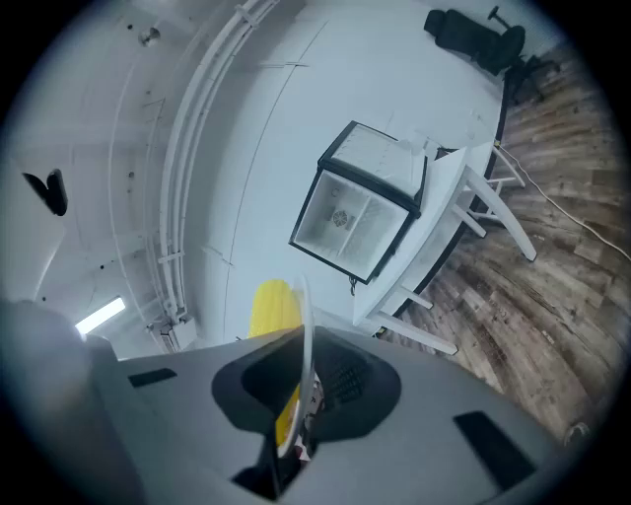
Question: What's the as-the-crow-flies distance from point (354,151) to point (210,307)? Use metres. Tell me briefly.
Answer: roughly 2.95 metres

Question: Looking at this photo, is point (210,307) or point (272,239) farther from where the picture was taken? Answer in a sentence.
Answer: Point (210,307) is further away.

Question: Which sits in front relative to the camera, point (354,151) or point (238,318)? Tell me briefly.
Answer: Closer: point (354,151)

